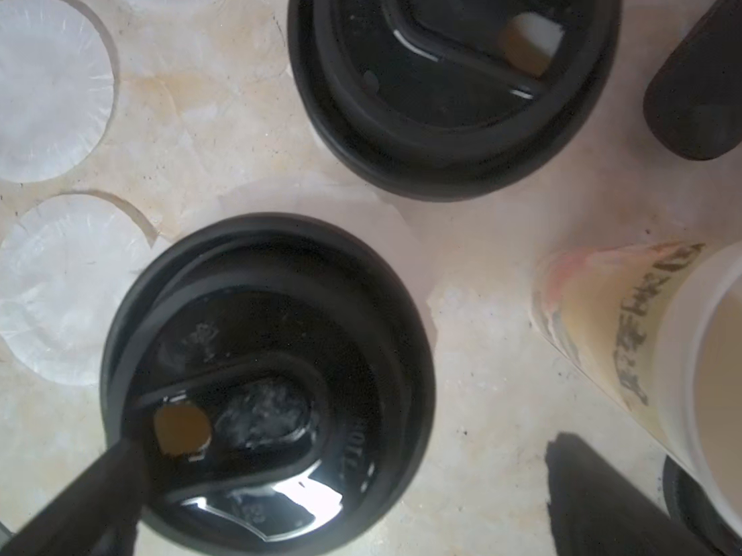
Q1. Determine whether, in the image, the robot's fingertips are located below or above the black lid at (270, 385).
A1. below

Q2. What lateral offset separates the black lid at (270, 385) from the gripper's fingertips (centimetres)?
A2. 1.8 cm to the left

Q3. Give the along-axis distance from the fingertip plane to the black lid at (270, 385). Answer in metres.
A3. 0.020 m

